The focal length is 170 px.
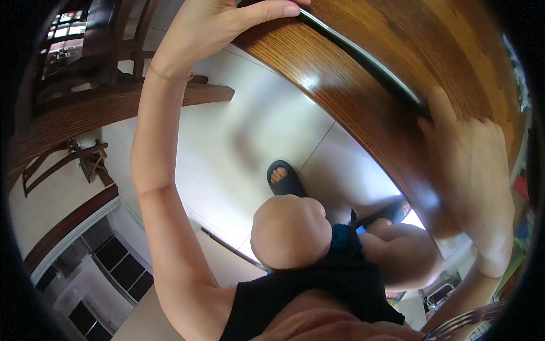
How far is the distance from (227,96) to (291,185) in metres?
0.410

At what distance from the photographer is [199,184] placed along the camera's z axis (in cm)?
77.1

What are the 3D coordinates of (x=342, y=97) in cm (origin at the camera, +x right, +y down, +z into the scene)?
(5.6, -5.9, 12.8)

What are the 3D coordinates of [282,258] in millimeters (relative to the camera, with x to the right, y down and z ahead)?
(12, 128, 227)

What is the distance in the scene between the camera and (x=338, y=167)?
23.93 inches

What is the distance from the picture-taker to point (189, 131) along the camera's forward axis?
673 mm

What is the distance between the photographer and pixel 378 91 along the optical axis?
4.59 inches

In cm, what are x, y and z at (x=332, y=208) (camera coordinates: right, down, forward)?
(23.1, 15.8, 65.1)

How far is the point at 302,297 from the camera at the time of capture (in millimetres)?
196

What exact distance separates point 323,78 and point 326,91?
1.2 cm

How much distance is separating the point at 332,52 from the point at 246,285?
32.3 centimetres

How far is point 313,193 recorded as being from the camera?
0.652m

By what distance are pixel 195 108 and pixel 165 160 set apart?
514 mm

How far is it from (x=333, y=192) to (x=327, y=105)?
554mm

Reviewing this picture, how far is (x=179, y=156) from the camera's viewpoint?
731 millimetres

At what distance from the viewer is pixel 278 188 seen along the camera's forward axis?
663 millimetres

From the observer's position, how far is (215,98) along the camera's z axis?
1.930 feet
